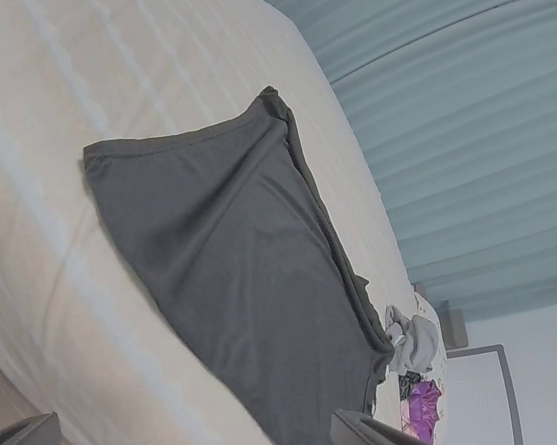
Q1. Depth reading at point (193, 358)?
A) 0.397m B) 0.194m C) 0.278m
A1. B

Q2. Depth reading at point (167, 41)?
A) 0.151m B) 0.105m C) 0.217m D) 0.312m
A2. D

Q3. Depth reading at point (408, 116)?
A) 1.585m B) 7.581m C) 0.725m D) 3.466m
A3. A

